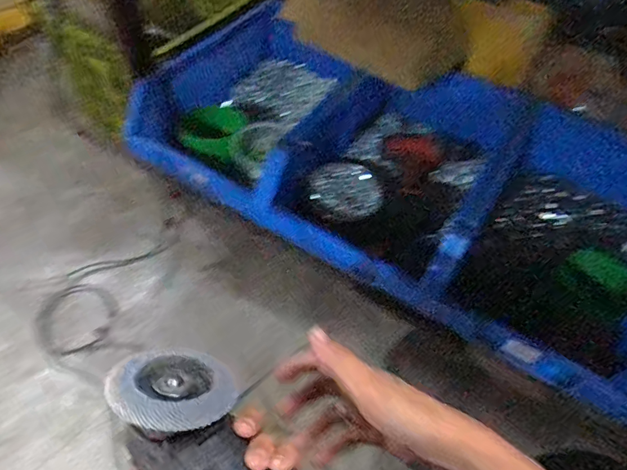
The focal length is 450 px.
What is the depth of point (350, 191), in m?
0.75
